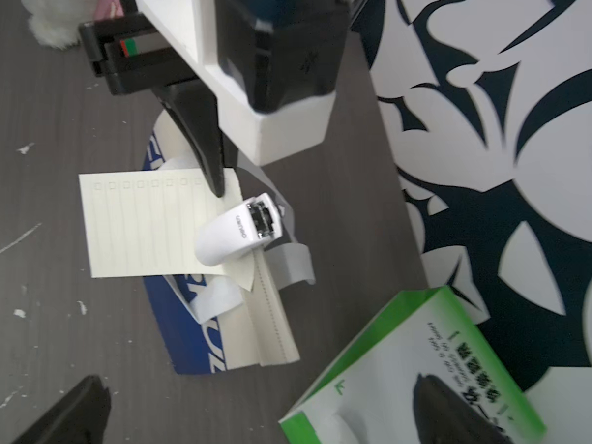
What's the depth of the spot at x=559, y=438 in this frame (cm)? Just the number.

45.9

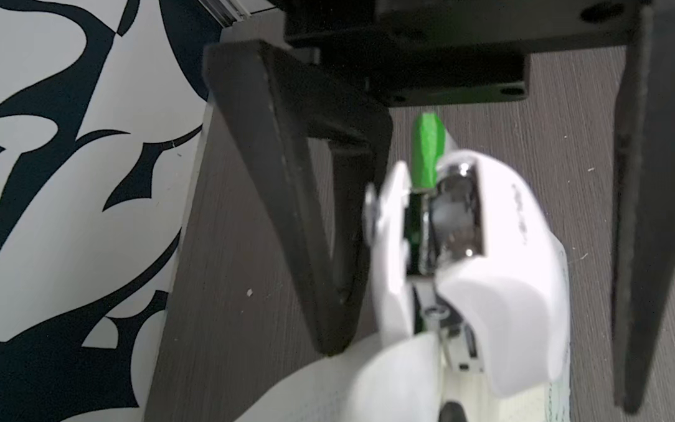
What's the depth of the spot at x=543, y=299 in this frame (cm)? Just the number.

6.3

